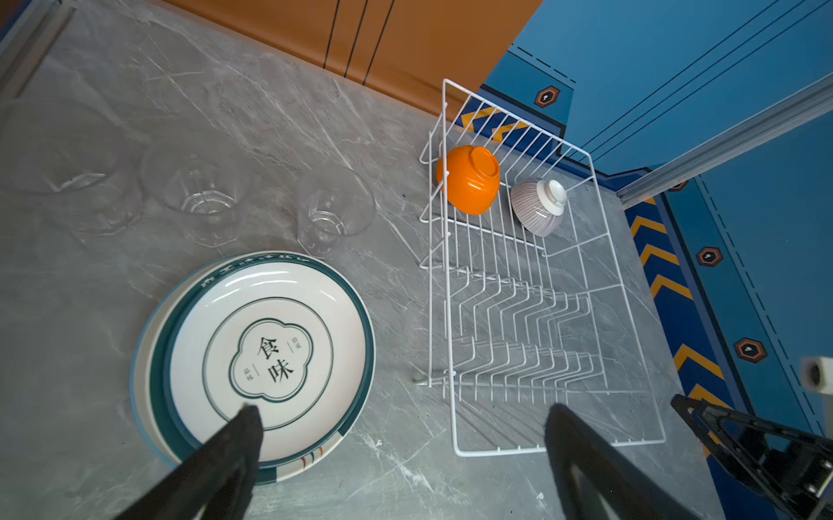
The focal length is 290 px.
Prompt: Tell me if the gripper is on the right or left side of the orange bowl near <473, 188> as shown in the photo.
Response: Left.

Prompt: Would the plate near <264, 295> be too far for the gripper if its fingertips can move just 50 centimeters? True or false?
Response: False.

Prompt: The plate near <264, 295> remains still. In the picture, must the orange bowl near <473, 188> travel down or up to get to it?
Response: Down.

